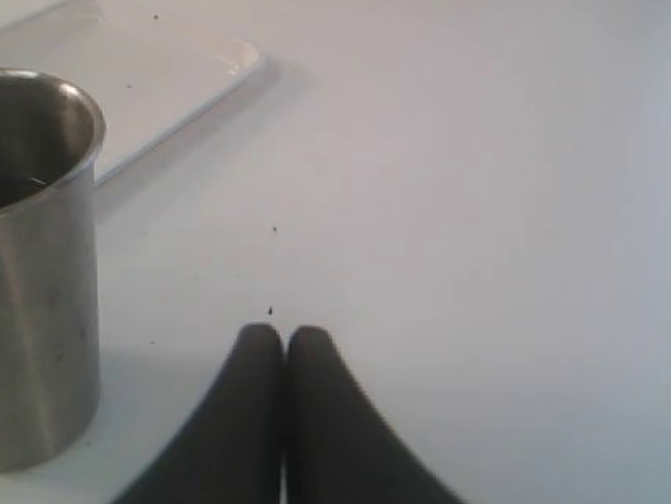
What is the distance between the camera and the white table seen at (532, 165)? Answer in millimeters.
462 mm.
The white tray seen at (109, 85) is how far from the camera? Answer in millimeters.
516 mm.
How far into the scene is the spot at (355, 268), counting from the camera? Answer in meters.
0.385 m.
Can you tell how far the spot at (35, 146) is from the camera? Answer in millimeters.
272 mm.
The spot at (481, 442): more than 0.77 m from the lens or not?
No.
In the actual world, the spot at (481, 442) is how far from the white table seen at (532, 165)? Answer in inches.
8.0 in.
